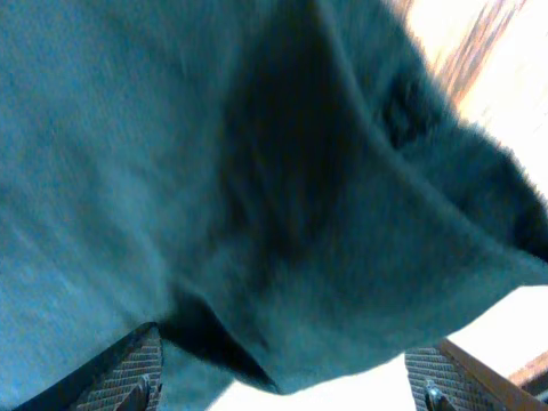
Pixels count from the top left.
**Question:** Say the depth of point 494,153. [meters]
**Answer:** 0.074 m

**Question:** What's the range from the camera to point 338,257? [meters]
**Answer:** 0.087 m

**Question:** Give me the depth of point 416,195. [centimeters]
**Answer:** 7.5 cm

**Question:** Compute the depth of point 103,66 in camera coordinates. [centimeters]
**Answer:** 7.2 cm

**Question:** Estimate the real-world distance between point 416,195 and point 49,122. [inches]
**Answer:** 3.1 in

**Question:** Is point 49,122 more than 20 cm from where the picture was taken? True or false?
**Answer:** false

